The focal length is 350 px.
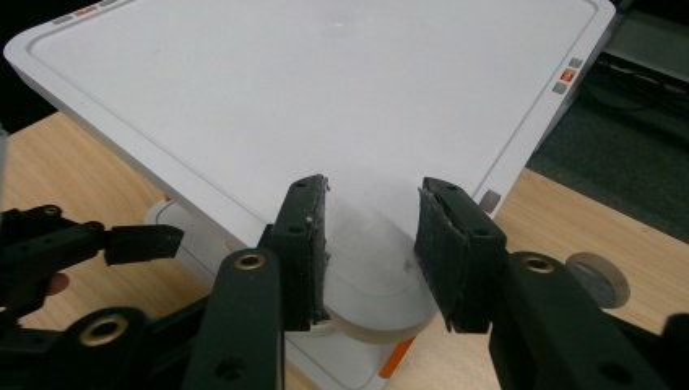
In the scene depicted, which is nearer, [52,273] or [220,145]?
[220,145]

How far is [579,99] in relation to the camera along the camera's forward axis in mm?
1438

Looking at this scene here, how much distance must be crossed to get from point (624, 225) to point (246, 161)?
354 millimetres

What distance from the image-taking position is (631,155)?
125.9 cm

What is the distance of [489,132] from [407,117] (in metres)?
0.034

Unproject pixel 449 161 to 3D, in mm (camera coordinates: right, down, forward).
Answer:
(40, -12, 134)

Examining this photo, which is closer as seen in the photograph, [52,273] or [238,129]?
[238,129]

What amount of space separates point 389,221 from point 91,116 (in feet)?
0.414

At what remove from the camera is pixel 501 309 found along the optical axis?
0.067m

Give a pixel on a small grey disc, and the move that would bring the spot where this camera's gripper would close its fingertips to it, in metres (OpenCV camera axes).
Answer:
[595,281], offset (0.200, 0.066, 0.179)

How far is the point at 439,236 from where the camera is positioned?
0.081 meters

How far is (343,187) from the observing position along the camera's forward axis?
12.5 centimetres

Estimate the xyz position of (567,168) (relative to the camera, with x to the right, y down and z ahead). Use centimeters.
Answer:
(77.5, -9.1, 121.4)

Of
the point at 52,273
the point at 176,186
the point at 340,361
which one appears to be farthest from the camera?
the point at 340,361

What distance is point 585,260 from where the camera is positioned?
30.2 centimetres

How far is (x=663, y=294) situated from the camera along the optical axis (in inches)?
11.13

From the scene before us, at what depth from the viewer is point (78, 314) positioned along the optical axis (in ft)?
0.863

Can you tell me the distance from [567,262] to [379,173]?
254 mm
